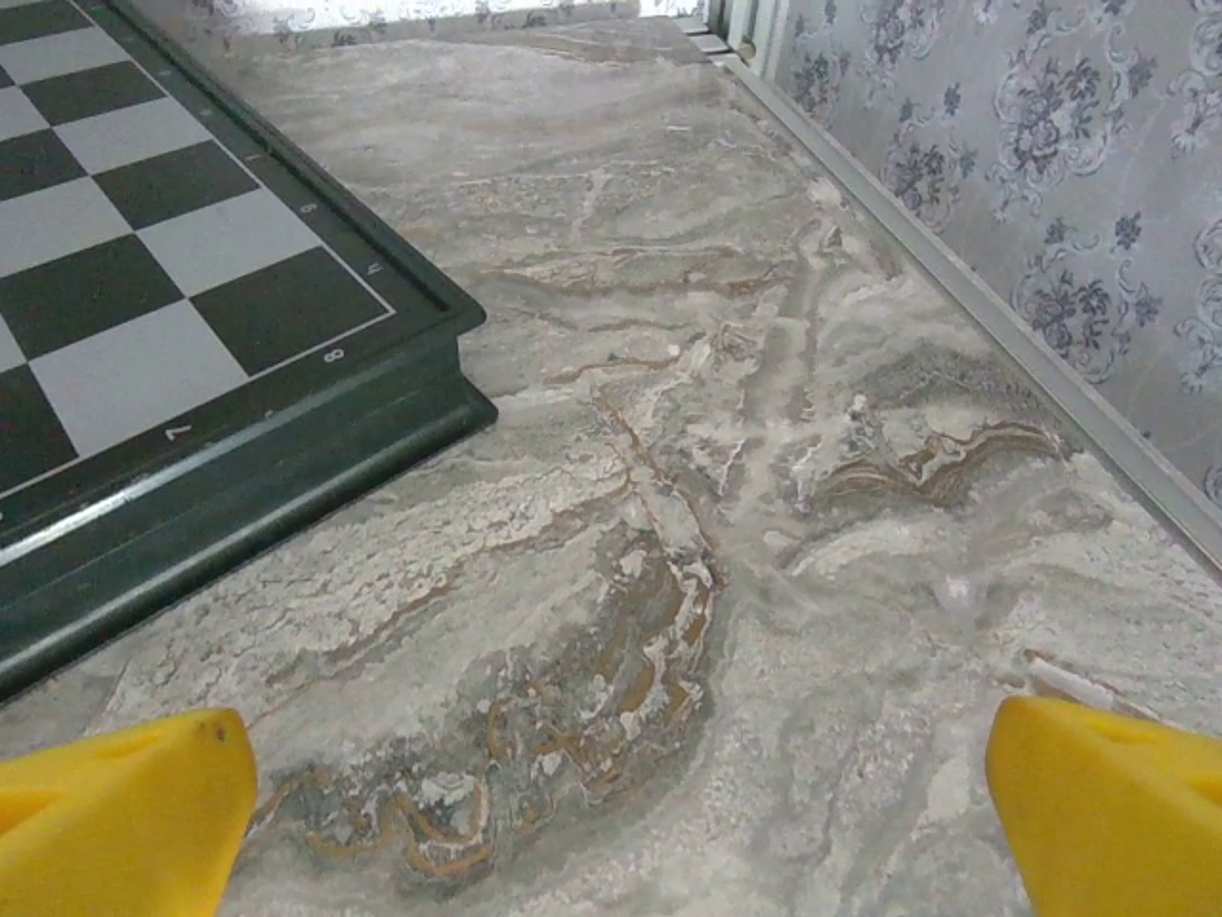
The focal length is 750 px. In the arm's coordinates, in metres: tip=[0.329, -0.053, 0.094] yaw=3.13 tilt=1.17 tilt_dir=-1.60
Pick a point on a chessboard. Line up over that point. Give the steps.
Chessboard: pixel (172, 249)
Spot straight below the gripper: (613, 887)
Offset right in the image ≈ -0.126 m
Offset up in the image ≈ 0.153 m
Image right, in the arm's axes = (cos(yaw), sin(yaw)) = (cos(3.13), sin(3.13)) = (-1.000, 0.012)
Image up, in the arm's axes = (-sin(yaw), cos(yaw)) = (-0.012, -1.000)
Move = offset right · image right + offset up · image up = -0.126 · (-1.000, 0.012) + 0.153 · (-0.012, -1.000) = (0.124, -0.155) m
Target = tip + move = (0.329, -0.053) + (0.124, -0.155) = (0.453, -0.208) m
Distance to move = √(0.124² + (-0.155)²) = 0.198 m
Already lined up (within 0.02 m)? 0.198 ≥ 0.02, so no
